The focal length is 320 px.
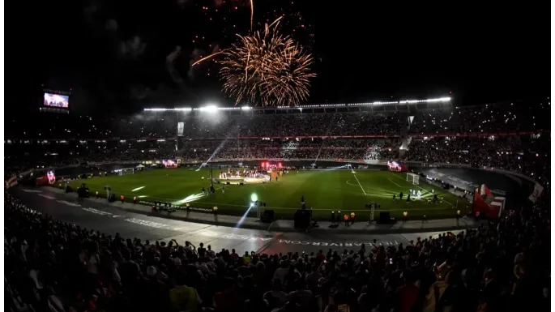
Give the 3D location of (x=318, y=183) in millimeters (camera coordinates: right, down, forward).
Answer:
(5213, 3544, 41070)

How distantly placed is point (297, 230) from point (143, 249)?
11.2 meters

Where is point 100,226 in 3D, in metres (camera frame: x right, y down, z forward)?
(-11.97, 4.78, 21.66)

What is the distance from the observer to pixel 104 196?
106 ft

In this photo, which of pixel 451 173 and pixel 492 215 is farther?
pixel 451 173

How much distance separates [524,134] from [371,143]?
37.3m

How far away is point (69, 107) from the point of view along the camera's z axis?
5595 centimetres

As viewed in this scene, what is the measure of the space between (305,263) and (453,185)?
111ft

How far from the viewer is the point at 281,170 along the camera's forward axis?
177ft

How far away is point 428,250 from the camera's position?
434 inches

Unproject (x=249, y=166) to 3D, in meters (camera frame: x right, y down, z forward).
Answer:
(-5.92, 2.26, 68.58)

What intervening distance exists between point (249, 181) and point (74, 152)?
53999 mm

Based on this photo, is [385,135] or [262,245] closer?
[262,245]

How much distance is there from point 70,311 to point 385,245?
15.7m

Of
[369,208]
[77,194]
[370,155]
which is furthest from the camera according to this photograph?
[370,155]

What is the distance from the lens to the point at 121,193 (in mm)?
35100

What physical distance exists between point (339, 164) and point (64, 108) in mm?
53103

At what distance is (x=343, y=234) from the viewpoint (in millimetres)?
19701

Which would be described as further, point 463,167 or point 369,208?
point 463,167

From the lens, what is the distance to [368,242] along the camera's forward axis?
60.0 ft

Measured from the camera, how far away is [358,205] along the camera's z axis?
2751cm

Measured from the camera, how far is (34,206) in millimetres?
28232

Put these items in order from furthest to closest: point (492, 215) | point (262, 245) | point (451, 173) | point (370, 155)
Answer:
point (370, 155)
point (451, 173)
point (492, 215)
point (262, 245)
